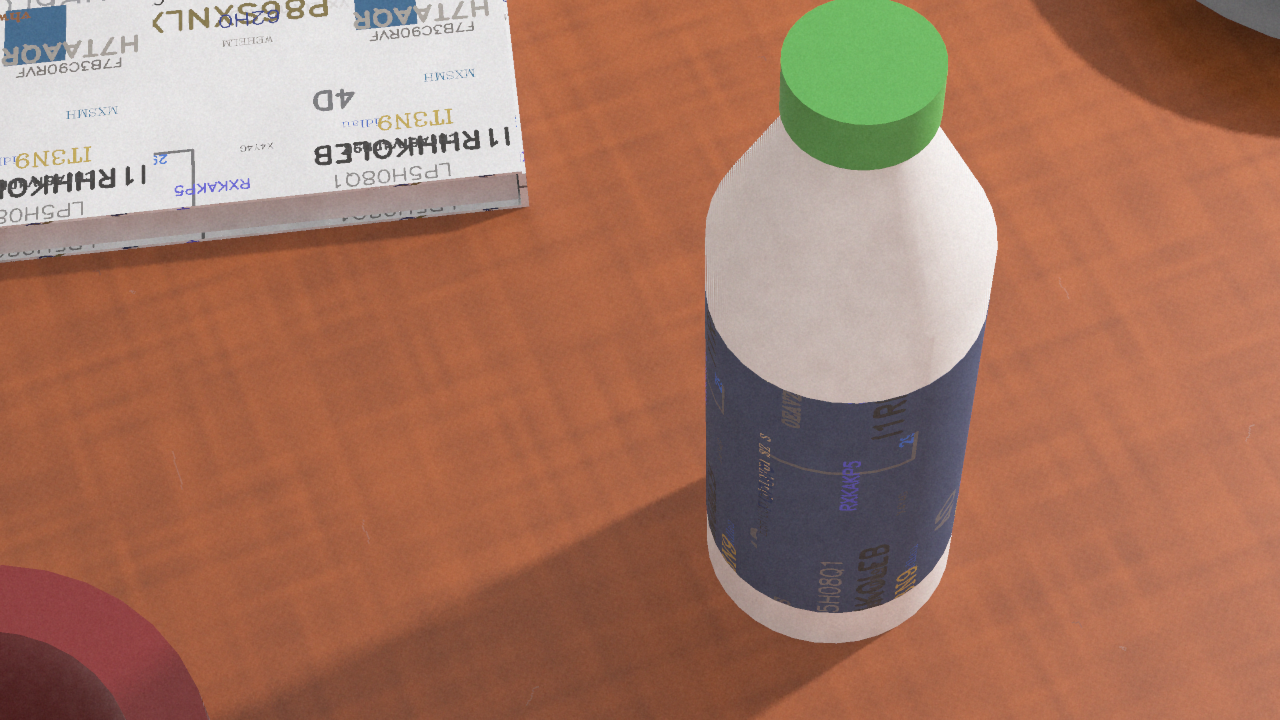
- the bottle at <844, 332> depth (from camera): 0.47 meters
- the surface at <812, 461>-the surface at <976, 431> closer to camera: the surface at <812, 461>
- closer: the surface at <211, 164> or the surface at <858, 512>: the surface at <858, 512>
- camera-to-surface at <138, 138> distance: 0.64 meters
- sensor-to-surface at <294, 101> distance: 0.65 meters
